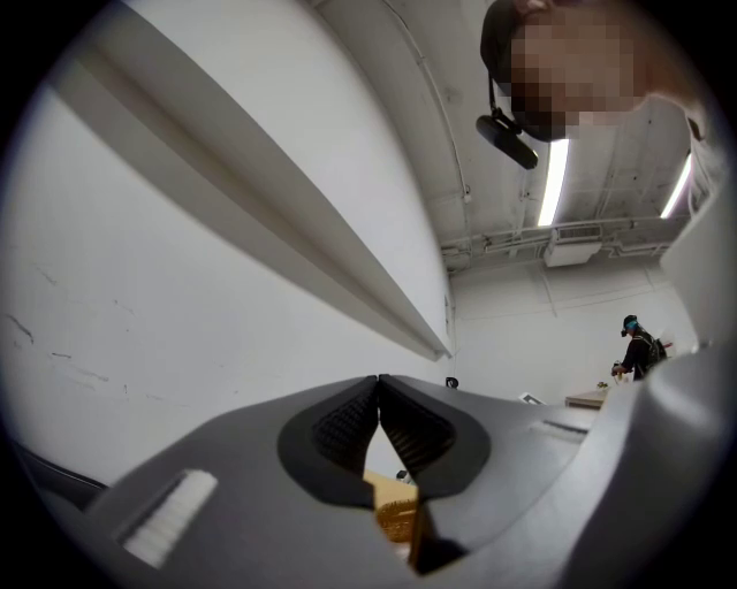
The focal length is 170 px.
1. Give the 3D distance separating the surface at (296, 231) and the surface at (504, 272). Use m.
About 3.610 m
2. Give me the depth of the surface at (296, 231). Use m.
About 0.490 m
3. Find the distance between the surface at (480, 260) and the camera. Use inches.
About 123.4 in
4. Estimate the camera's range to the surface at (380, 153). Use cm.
About 78.8 cm
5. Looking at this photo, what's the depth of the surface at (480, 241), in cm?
About 243.7 cm
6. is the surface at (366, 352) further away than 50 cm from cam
Yes
